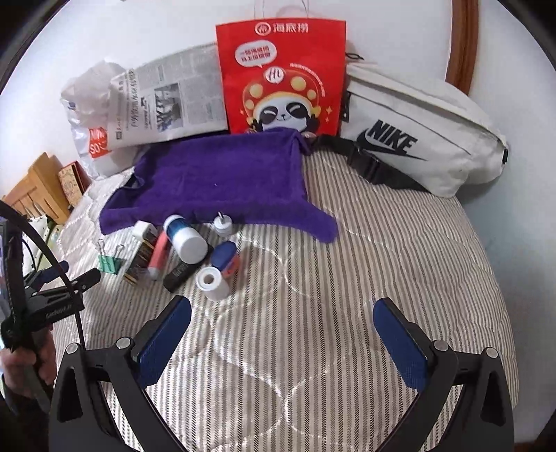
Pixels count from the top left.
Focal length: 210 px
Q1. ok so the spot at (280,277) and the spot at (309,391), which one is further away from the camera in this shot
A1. the spot at (280,277)

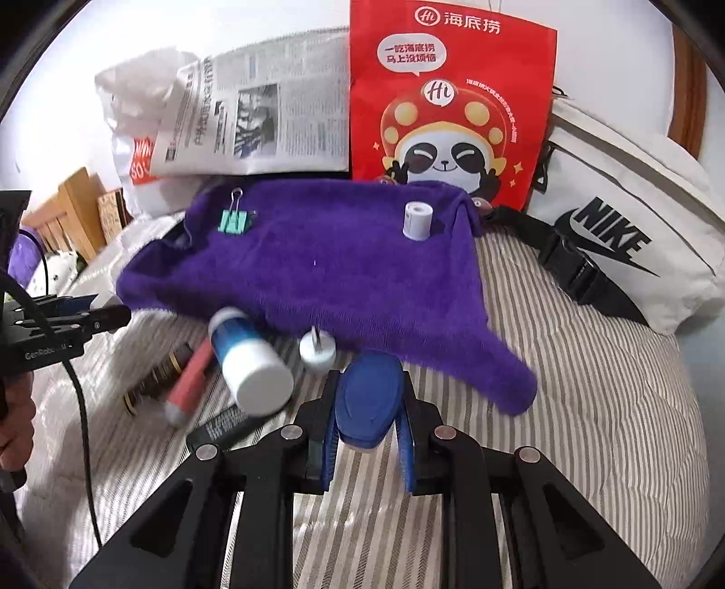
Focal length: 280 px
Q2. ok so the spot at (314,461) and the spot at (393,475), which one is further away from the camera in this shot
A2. the spot at (393,475)

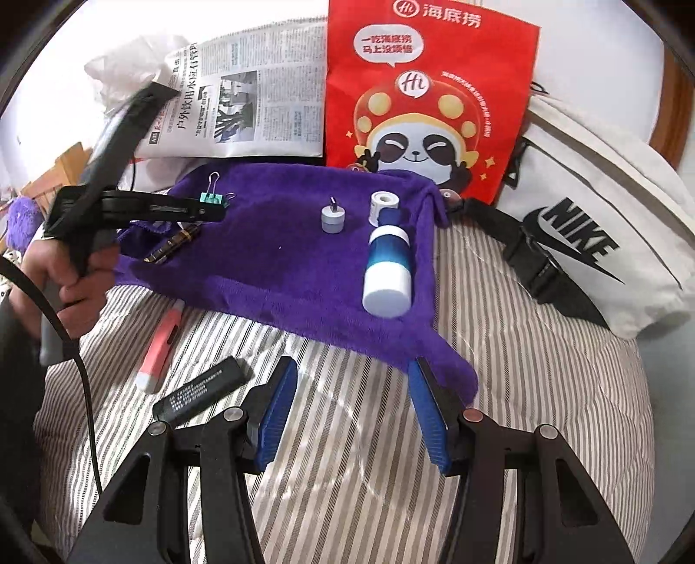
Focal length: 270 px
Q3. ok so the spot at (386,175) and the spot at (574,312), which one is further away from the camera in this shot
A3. the spot at (386,175)

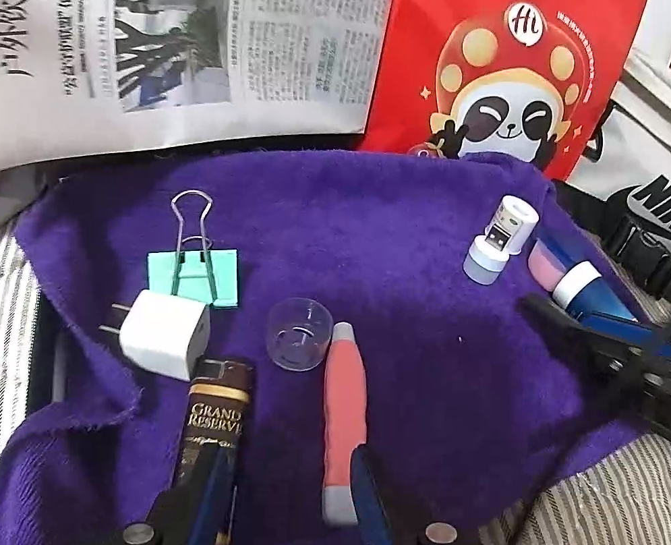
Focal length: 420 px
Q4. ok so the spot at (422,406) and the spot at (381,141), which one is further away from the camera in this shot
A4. the spot at (381,141)

